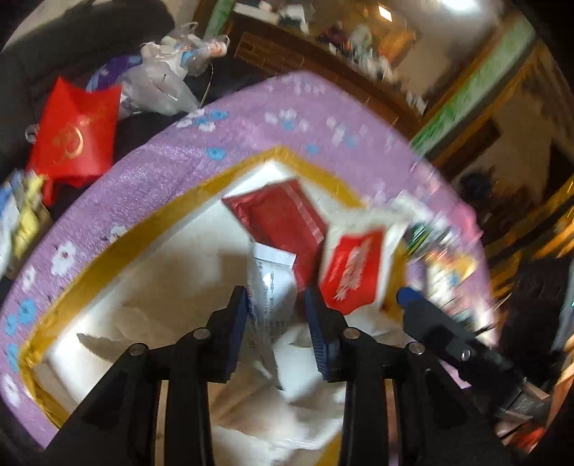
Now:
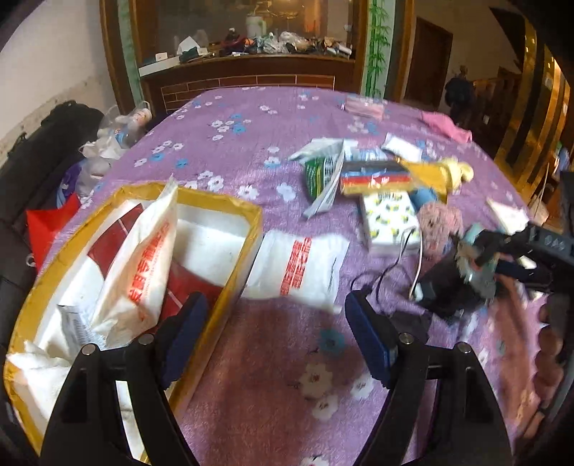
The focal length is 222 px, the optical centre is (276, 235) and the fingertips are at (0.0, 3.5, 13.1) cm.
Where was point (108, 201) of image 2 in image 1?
[259, 152]
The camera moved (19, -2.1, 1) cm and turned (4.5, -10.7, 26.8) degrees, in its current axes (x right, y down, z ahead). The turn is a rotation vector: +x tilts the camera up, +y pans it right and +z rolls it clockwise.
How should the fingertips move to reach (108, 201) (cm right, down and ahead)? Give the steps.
Same point in image 1: (259, 152)
Lens distortion: too large to triangulate
Depth by eye: about 20.0 cm
Right of the camera: about -19.4 cm
Down from the camera: about -3.9 cm
From the fingertips = (right, down, depth) - fingertips = (-19.4, -3.9, 20.0) - (0.0, 3.5, 13.1) = (-19.4, -7.4, 6.9) cm
Between the fingers? no
